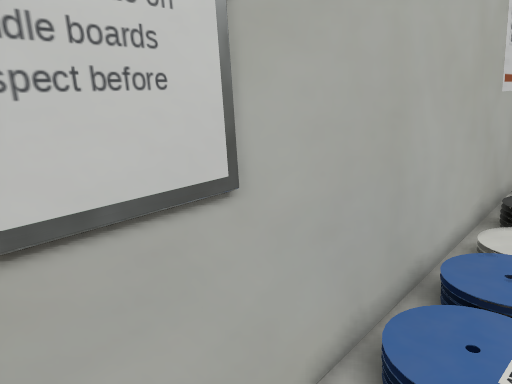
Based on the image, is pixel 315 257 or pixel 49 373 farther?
pixel 315 257

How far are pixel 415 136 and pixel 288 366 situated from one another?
374mm

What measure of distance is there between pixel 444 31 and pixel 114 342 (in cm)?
63.9

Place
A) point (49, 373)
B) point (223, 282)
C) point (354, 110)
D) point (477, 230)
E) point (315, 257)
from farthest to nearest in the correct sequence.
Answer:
point (477, 230) > point (354, 110) > point (315, 257) > point (223, 282) > point (49, 373)

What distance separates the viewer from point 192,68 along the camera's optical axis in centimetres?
25.3

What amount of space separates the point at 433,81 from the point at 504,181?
0.669 m

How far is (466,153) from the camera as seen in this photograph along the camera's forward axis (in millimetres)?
780

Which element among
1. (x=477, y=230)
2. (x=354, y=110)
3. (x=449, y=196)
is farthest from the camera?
(x=477, y=230)

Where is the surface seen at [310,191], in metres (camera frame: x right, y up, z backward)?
(0.054, 0.001, -0.384)

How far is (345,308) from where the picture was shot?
46.6 centimetres

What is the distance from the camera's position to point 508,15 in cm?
91.5

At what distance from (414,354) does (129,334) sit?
29.3cm

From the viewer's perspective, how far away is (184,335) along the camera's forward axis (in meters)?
0.283

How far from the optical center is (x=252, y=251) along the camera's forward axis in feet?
1.080

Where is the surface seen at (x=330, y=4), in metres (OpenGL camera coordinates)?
(0.072, 0.182, -0.375)

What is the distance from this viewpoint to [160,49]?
23.4 cm

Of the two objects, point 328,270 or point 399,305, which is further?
point 399,305

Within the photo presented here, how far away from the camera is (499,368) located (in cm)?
36.8

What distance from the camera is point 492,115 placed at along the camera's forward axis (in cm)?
90.7

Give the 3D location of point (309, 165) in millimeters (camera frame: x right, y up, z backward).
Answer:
(52, 26, -378)

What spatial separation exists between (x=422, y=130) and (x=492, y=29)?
427 millimetres

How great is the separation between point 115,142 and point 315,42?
0.746 feet

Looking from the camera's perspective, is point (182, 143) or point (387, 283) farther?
point (387, 283)
